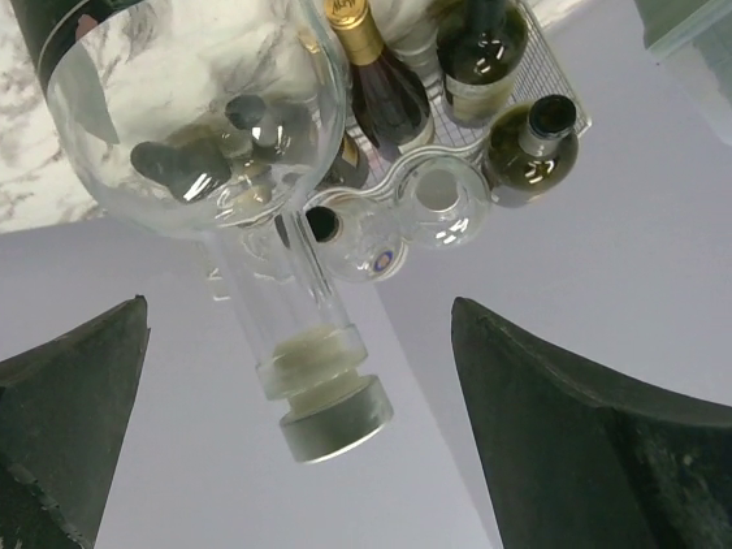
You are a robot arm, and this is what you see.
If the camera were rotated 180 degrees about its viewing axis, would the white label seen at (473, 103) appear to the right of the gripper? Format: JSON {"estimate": "no"}
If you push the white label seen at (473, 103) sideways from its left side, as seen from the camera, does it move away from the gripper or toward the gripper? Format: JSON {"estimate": "away from the gripper"}
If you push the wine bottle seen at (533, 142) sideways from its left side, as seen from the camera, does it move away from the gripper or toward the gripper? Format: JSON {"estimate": "away from the gripper"}
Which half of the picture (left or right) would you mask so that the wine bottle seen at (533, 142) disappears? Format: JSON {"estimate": "right"}
